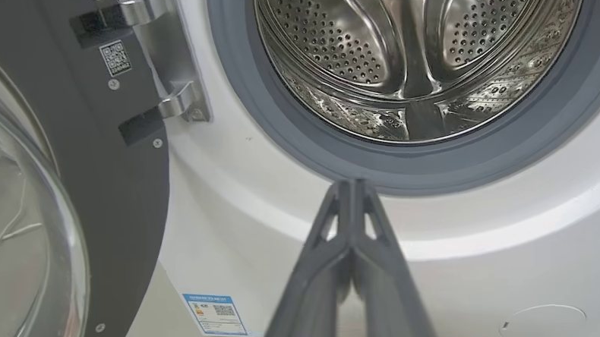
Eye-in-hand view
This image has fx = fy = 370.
<question>Distance of the spot at (165, 42) from the lens?</question>
<answer>32.7 cm</answer>
<question>Could you figure out which of the spot at (93, 167) and the spot at (315, 59) is farther away?</question>
<answer>the spot at (315, 59)</answer>
<question>Can you tell me whether the spot at (564, 129) or the spot at (475, 184) is closer to the camera?</question>
<answer>the spot at (564, 129)</answer>
<question>Which one is closer up, the spot at (131, 303) or the spot at (229, 225)?</question>
<answer>the spot at (131, 303)</answer>
<question>What is the distance between the spot at (165, 42) and the spot at (229, 225), measured point to point?</question>
<answer>20.1 cm</answer>
